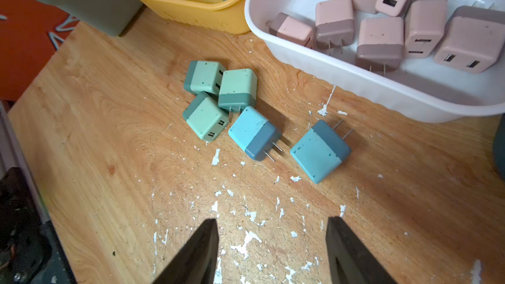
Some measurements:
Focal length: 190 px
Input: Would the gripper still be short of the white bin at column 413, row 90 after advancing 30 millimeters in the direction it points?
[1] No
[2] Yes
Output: [2] Yes
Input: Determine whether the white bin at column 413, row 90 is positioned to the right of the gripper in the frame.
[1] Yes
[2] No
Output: [1] Yes
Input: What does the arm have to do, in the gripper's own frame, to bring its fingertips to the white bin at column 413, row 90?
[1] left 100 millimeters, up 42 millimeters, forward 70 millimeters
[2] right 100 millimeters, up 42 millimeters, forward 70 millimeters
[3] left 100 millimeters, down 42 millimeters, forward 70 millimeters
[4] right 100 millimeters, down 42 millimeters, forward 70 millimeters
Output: [2] right 100 millimeters, up 42 millimeters, forward 70 millimeters
